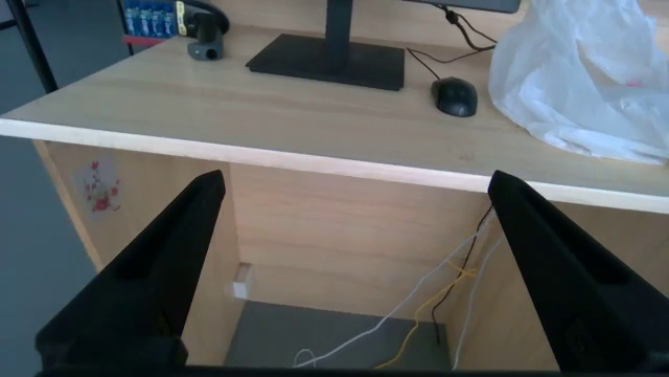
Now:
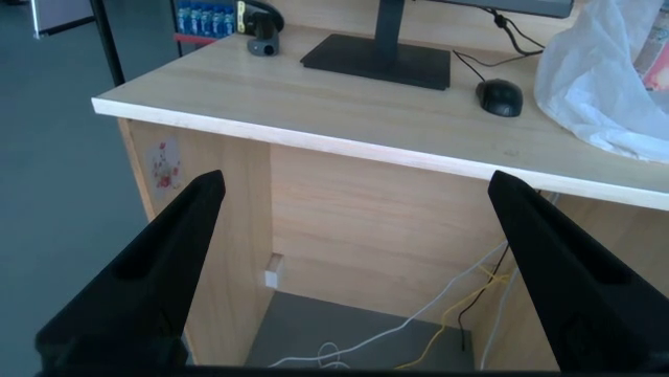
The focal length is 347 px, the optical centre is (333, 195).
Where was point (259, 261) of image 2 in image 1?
[227, 272]
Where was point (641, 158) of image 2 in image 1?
[594, 155]
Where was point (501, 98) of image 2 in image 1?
[455, 98]
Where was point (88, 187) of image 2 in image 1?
[34, 205]
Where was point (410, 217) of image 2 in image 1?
[377, 217]
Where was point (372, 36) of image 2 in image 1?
[323, 35]
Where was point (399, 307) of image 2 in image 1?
[373, 307]
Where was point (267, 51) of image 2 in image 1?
[209, 56]
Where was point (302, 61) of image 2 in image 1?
[248, 65]
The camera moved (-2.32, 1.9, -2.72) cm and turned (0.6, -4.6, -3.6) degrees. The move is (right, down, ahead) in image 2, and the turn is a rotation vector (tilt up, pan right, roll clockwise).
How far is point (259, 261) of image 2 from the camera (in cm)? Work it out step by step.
Same point in image 1: (227, 272)
Lens distortion: small
With the camera's turn undone = (227, 272) rotated by (-0.6, 4.6, 3.6) degrees = (252, 268)
Shift in x = 252 − 259 = -7 px, too small to triangulate
Depth by eye ≈ 108.0 cm
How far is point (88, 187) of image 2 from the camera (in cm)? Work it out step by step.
Same point in image 1: (34, 205)
Lens distortion: small
With the camera's turn undone = (34, 205) rotated by (-0.6, 4.6, 3.6) degrees = (79, 191)
Shift in x = 79 − 88 = -9 px, too small to triangulate
Depth by eye ≈ 171.9 cm
